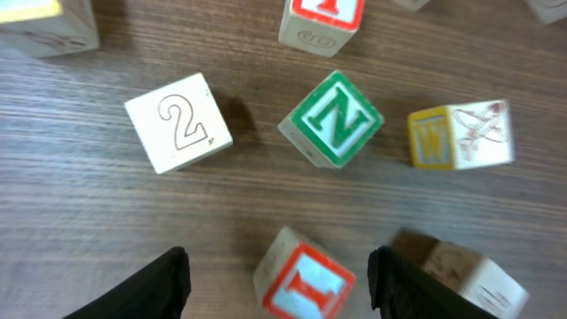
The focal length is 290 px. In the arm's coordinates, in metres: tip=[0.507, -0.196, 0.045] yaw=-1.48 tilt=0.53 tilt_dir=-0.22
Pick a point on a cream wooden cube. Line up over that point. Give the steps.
Cream wooden cube: pixel (320, 21)
Spot straight below the gripper: (265, 233)
Error right in the image ≈ 0.017 m
Error up in the image ≈ 0.091 m
Image right, in the arm's axes = (cos(yaw), sin(yaw)) = (cos(-1.48), sin(-1.48)) = (0.091, -0.996)
Image up, in the arm's axes = (-sin(yaw), cos(yaw)) = (0.996, 0.091)
Move = error right × image right + error up × image up = 0.017 × (0.091, -0.996) + 0.091 × (0.996, 0.091) = (0.092, -0.009) m
Goal = tip + move = (0.507, -0.196) + (0.092, -0.009) = (0.599, -0.205) m
Length of the move = √(0.092² + (-0.009)²) = 0.092 m
Lined up before the move (within 0.02 m)? 0.092 ≥ 0.02, so no
